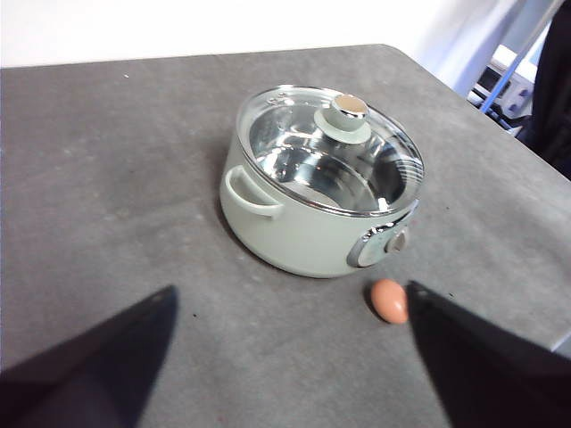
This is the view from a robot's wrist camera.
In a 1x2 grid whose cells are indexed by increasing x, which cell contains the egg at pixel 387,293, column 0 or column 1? column 1
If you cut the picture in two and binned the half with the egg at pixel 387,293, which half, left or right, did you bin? right
